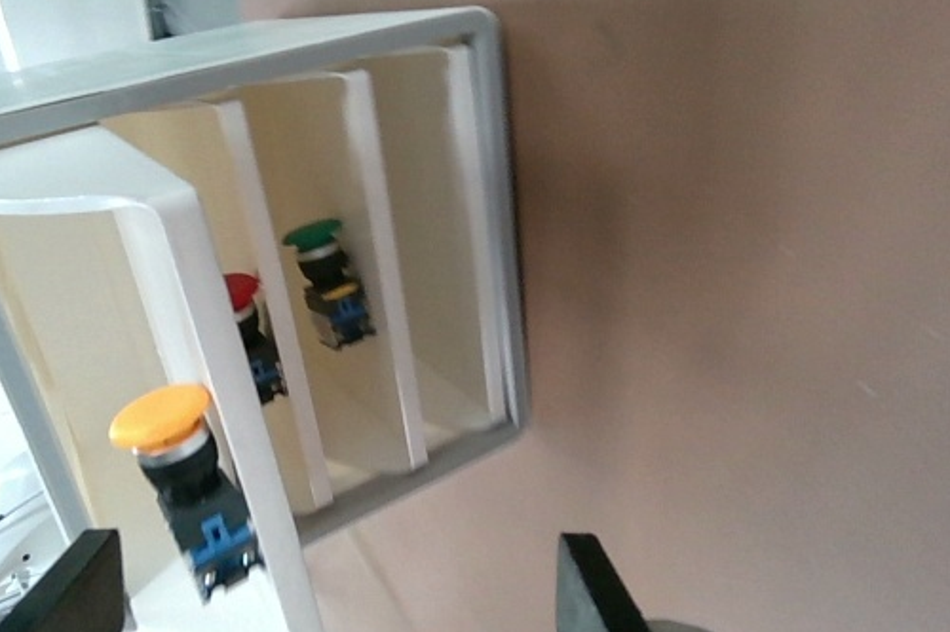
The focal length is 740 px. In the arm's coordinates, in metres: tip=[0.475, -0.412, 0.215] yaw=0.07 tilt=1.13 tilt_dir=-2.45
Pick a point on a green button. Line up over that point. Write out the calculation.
Green button: pixel (325, 279)
Going straight down, the gripper lands at: (903, 272)
Error right in the picture ≈ -0.254 m
Error up in the picture ≈ -0.120 m
Picture right, in the arm's axes = (cos(yaw), sin(yaw)) = (cos(0.07), sin(0.07)) = (0.998, 0.070)
Picture up, in the arm's axes = (-sin(yaw), cos(yaw)) = (-0.070, 0.998)
Move = error right · picture right + error up · picture up = -0.254 · (0.998, 0.070) + (-0.120) · (-0.070, 0.998) = (-0.245, -0.138) m
Target = tip + move = (0.475, -0.412) + (-0.245, -0.138) = (0.230, -0.550) m
Length of the move = √((-0.245)² + (-0.138)²) = 0.281 m
Lined up to begin with (within 0.02 m)? 0.281 ≥ 0.02, so no
